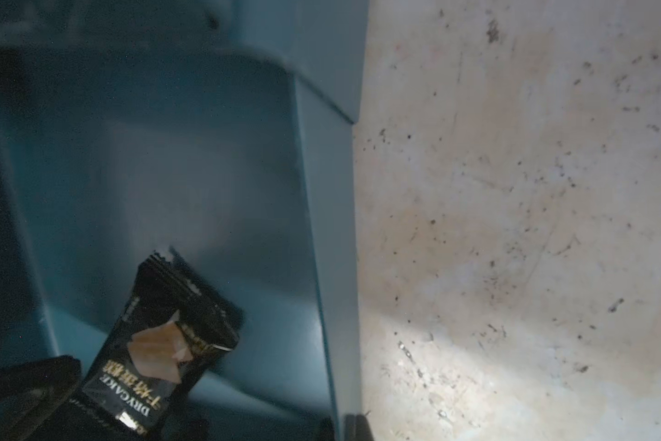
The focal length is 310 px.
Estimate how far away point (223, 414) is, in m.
0.151
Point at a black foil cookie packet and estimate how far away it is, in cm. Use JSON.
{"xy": [172, 333], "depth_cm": 13.4}
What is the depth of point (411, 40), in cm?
10.6
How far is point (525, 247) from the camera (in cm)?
10.9
